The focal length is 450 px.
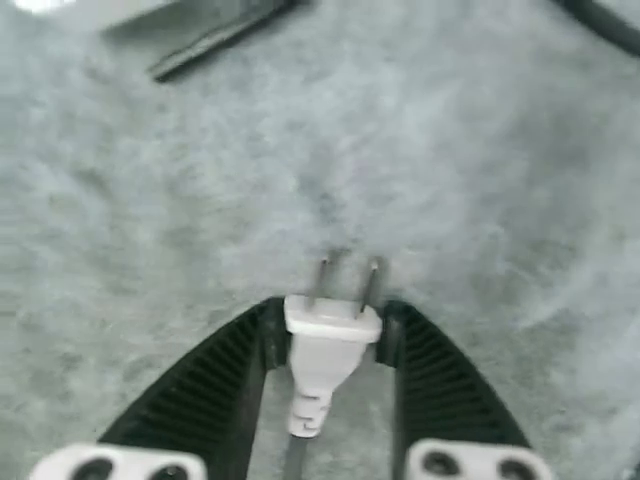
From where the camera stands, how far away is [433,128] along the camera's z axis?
4.12 inches

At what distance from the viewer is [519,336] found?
13.2cm

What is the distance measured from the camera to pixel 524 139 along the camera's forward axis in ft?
0.350

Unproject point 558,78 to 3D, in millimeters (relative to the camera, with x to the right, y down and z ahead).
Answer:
(51, -36, 101)

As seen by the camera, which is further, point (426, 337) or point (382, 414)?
point (382, 414)

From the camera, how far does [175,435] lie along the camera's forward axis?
82 millimetres

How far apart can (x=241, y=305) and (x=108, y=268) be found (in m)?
0.035

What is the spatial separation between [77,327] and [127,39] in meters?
0.075

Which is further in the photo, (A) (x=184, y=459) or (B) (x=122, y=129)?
(B) (x=122, y=129)

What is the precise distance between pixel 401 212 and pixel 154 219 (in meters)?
0.061

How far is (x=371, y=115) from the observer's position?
0.337 ft

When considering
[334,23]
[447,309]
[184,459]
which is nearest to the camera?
[184,459]

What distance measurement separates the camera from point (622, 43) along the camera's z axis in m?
0.096

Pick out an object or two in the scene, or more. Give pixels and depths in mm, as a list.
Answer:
- white two-prong plug (326,338): 113 mm

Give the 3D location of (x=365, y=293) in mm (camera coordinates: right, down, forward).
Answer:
(10, 15, 123)

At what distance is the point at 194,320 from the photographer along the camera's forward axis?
123 millimetres

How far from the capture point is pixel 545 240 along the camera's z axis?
0.390 feet

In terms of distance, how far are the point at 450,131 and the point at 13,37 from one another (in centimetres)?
9.6
